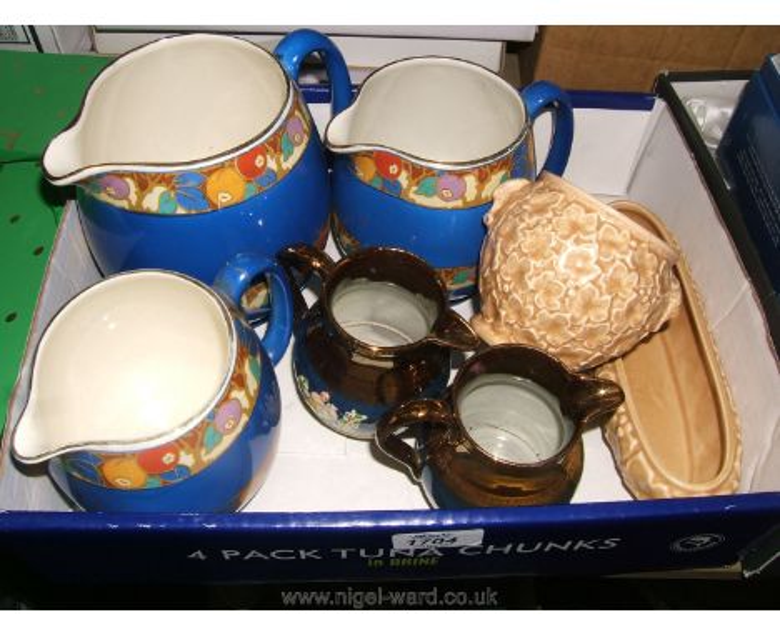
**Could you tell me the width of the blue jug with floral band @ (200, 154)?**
approximately 163 millimeters

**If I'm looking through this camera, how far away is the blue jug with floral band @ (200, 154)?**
approximately 750 millimeters

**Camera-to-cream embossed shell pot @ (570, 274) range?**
approximately 671 millimeters

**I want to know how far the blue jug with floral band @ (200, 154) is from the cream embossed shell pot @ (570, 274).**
approximately 238 millimeters

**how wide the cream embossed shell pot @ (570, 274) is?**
approximately 108 millimeters

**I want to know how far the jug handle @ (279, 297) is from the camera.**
approximately 713 millimeters

